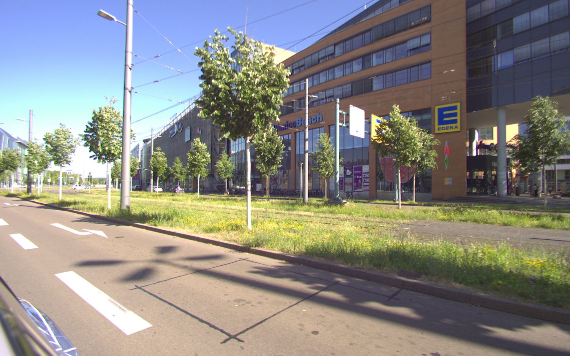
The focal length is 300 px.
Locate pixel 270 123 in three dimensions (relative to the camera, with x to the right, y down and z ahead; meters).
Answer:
(-0.28, -1.47, 8.43)

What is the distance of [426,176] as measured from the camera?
38200 millimetres

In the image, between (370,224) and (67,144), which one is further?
(67,144)

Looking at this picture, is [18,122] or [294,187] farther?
[294,187]

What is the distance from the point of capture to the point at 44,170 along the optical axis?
31954mm

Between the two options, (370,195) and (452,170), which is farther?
(370,195)

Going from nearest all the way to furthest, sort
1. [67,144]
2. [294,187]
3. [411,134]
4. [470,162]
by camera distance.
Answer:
[411,134]
[67,144]
[470,162]
[294,187]

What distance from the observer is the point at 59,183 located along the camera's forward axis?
2384 centimetres

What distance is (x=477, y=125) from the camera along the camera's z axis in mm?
40447

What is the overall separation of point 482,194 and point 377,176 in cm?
1186

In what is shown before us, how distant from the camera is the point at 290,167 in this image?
50371 mm

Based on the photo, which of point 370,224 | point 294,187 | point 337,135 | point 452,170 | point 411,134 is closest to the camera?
point 370,224

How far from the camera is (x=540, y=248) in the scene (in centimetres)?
768

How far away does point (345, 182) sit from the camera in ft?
137

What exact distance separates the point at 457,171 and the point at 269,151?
69.5 feet

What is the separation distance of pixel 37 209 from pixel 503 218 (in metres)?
26.8

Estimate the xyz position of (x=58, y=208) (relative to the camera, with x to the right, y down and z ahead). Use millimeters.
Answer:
(-13650, 1862, 18171)

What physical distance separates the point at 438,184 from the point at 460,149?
4.26 m

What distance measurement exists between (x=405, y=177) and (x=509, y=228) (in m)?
24.9

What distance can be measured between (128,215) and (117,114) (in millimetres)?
6544

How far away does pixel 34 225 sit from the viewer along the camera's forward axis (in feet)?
37.2

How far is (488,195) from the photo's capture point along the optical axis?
112ft

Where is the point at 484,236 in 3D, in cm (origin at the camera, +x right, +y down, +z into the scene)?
(651, 185, 947)
